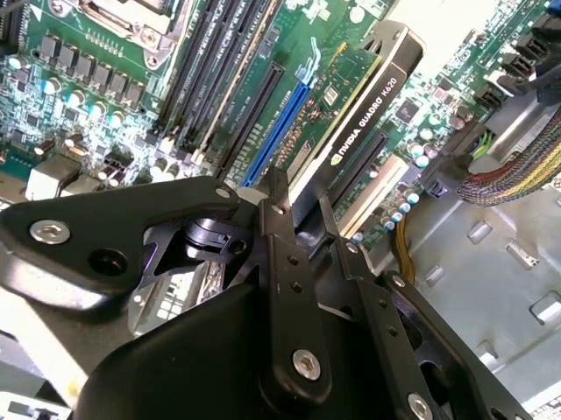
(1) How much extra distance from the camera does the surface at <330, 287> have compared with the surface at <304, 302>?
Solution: around 3.2 cm
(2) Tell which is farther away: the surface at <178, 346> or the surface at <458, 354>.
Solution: the surface at <458, 354>
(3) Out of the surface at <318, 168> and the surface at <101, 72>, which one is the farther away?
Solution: the surface at <101, 72>
